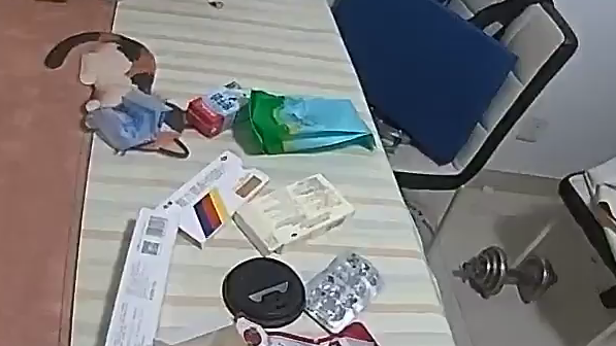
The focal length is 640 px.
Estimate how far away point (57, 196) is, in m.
0.69
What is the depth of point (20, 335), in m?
0.57
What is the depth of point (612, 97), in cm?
189.5
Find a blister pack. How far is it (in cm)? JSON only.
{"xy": [343, 288], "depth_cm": 73.7}
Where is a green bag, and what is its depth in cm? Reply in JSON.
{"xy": [303, 122], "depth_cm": 86.4}
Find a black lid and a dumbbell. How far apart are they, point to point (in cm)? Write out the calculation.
Black lid: at (264, 291), depth: about 69.3 cm
Dumbbell: at (510, 272), depth: about 189.9 cm
Offset in the image plane: about 64.3 cm
Depth offset = 189.9 - 69.3 = 120.6 cm
Total distance = sqrt(offset in the image plane^2 + depth offset^2) = sqrt(64.3^2 + 120.6^2) = 136.7 cm
